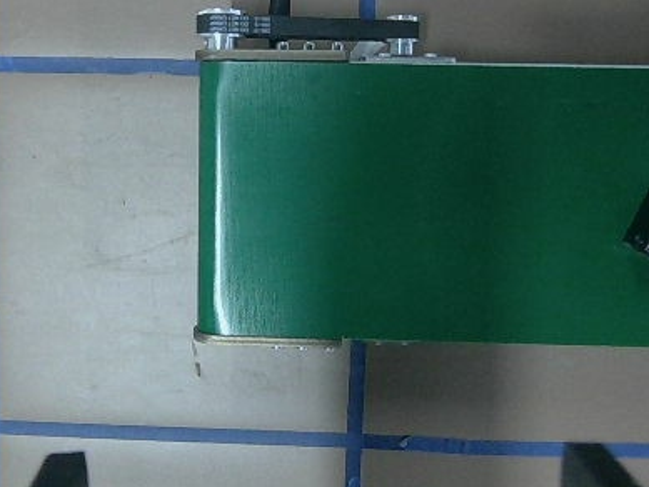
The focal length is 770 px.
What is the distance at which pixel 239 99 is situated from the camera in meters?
0.40

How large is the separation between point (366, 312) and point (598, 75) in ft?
0.56

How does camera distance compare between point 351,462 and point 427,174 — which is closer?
point 427,174

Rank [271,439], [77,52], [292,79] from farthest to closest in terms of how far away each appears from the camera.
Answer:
[271,439], [77,52], [292,79]

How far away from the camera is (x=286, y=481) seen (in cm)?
51.8

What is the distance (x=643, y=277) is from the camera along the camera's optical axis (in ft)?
1.40

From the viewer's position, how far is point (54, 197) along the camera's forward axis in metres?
0.48

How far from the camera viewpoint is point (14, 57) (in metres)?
0.46

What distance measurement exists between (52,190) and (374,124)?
0.21 metres

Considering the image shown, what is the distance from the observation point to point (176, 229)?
48.5 cm

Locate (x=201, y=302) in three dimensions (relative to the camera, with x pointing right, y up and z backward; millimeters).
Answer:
(-67, -32, -421)

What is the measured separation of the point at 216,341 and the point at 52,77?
19.6 centimetres

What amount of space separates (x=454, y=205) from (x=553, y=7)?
15.1 centimetres

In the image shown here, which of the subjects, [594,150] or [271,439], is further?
[271,439]

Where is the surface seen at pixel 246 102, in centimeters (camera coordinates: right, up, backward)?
(-4.1, 7.4, -40.1)

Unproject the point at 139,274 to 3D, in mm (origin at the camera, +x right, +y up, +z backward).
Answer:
(-118, -20, -490)

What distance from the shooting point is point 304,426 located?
1.678 feet

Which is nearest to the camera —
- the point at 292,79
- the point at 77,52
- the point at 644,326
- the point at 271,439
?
the point at 292,79

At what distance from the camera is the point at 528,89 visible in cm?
40.6

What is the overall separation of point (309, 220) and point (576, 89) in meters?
0.15

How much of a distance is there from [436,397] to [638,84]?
0.742 feet

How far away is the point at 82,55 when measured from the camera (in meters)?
0.46

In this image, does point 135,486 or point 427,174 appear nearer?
point 427,174
